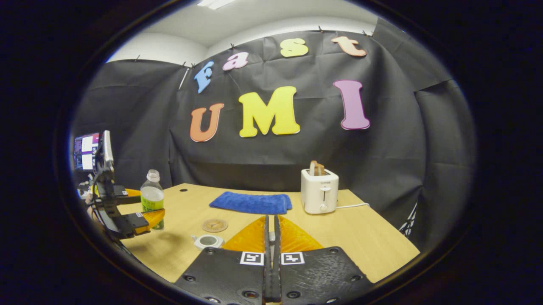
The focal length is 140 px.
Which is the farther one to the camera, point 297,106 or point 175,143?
point 175,143

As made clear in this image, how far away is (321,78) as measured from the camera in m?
0.550

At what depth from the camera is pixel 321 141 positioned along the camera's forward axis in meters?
0.601

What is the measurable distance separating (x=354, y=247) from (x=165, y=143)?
1365 mm

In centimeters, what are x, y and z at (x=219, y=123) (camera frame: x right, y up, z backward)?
(-30.5, 30.0, -80.9)

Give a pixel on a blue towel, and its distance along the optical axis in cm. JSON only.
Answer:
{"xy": [251, 203], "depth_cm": 59.4}

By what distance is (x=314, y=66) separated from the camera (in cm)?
55.2

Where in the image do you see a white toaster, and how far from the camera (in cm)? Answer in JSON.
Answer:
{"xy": [319, 190], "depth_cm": 42.7}

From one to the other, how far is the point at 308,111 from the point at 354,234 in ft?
1.976

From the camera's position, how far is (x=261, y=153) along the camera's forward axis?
72.4cm

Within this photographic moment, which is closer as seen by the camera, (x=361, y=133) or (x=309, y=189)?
(x=309, y=189)

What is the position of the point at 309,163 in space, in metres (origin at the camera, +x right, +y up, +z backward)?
(0.194, 0.012, -0.645)

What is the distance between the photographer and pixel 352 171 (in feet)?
1.909

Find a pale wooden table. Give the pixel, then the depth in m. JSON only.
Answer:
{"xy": [373, 241], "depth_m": 0.219}

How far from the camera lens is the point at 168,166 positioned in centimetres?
98.9

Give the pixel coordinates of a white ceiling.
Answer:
[254, 17]

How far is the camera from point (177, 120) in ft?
3.075

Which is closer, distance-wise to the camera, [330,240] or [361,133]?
[330,240]

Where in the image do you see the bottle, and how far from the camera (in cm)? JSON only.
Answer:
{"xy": [152, 199], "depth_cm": 21.7}

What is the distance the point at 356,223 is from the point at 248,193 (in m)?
0.561

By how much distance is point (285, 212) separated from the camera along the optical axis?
48.9cm

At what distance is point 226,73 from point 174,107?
59.4 cm

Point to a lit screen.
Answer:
(87, 151)
